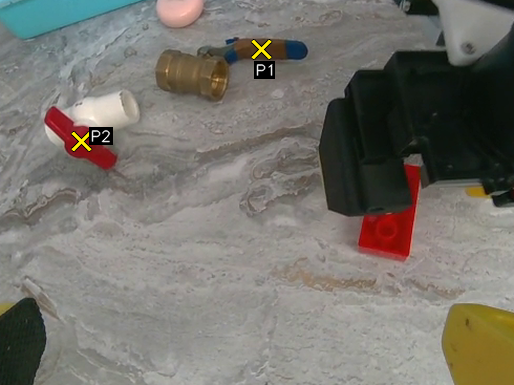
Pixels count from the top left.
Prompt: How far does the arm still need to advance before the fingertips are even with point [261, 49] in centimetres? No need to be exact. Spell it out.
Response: thirty-one centimetres

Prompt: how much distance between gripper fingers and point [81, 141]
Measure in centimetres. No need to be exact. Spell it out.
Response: twenty-eight centimetres

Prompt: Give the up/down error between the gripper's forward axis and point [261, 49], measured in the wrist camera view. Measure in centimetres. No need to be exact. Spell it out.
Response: up: one centimetre

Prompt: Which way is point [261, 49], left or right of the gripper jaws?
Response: right

